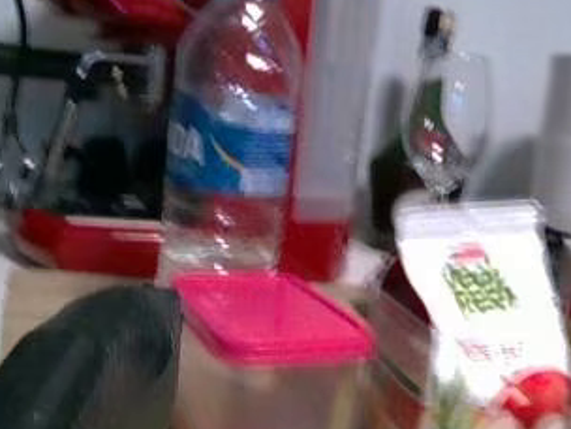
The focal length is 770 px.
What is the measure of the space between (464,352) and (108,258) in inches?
12.60

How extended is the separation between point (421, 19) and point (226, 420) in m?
0.592

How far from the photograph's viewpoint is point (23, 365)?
0.239ft

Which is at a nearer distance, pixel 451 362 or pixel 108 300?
pixel 108 300

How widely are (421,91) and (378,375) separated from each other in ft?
1.407

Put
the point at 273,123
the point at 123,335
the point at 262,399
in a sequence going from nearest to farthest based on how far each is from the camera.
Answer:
the point at 123,335, the point at 262,399, the point at 273,123

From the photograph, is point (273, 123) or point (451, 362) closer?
point (451, 362)

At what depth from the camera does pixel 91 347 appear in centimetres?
7.6

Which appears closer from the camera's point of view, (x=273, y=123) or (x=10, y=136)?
(x=273, y=123)

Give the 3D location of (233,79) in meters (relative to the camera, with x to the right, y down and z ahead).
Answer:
(-0.022, -0.060, 0.353)

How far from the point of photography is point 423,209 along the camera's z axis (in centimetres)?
29.8

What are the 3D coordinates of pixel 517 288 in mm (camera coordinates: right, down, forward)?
(91, 29, 291)

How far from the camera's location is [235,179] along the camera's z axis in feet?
1.172

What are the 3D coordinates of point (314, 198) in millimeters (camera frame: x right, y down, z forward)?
(23, -11, 566)

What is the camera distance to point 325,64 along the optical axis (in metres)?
0.541

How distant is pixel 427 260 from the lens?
28.7cm

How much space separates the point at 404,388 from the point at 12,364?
0.234m

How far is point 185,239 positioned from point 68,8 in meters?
0.248

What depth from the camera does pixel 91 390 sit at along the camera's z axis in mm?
71

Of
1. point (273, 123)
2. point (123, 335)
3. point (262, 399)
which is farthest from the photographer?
point (273, 123)

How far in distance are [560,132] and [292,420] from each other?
49.6 cm

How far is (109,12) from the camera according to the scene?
0.518m

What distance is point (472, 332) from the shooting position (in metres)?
0.279
